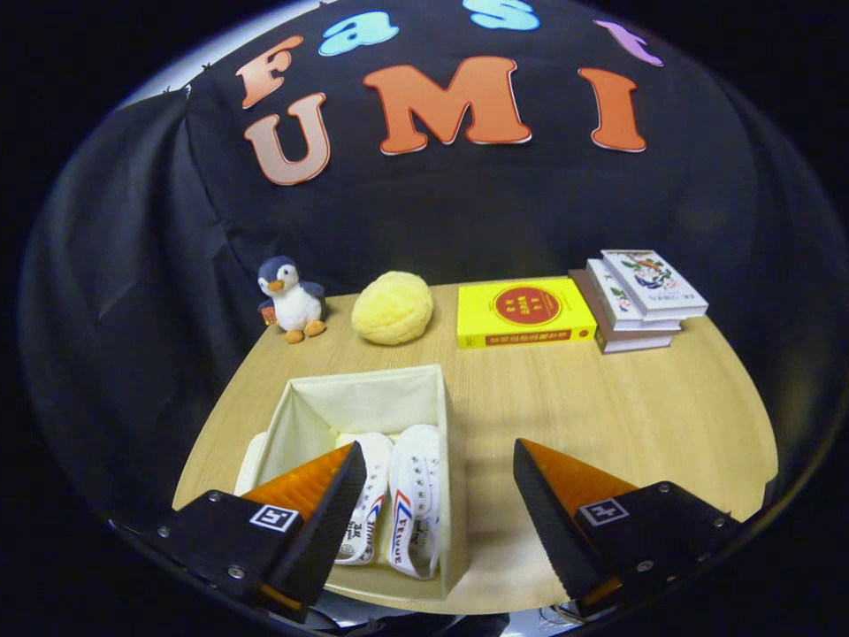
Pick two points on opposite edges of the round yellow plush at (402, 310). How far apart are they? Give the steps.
True span ≈ 15.5 cm
Opposite edges: (356, 299), (432, 318)
Span in the image = sqrt((432 - 356)^2 + (318 - 299)^2) = 78 px
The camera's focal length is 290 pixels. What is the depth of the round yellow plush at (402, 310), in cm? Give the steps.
Distance = focal length * true span / span in the image = 290 * 15.5 / 78 = 57.6 cm
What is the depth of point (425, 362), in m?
0.54
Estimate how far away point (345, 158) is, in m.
0.62
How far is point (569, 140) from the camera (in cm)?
49.0
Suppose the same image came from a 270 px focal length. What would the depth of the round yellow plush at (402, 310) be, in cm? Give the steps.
Distance = focal length * true span / span in the image = 270 * 15.5 / 78 = 53.7 cm
